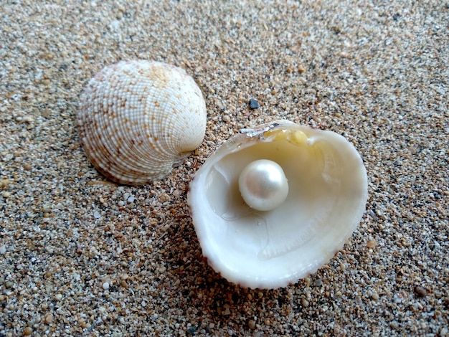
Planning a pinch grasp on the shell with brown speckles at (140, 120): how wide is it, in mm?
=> I'd say 27 mm.
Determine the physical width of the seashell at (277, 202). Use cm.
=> Around 3.6 cm across.
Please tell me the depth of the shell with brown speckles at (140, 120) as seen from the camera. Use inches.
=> I'd say 4.4 in.
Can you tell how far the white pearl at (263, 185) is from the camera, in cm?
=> Approximately 10.4 cm.
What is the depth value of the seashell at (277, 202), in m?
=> 0.106 m.
